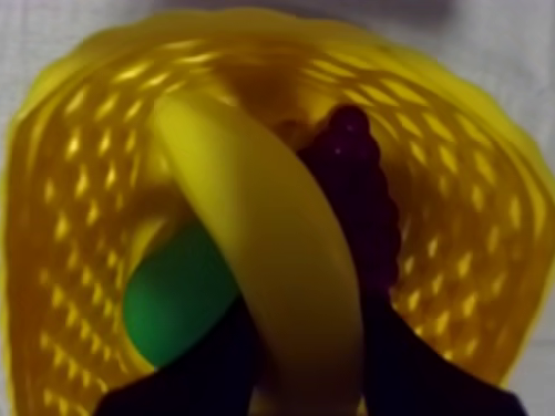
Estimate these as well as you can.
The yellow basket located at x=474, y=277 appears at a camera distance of 0.17 m.
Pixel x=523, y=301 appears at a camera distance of 0.14 m.
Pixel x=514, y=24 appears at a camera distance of 0.20 m.
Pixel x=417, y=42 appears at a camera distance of 0.20 m.
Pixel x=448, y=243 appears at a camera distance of 0.19 m.
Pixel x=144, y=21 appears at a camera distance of 0.19 m.
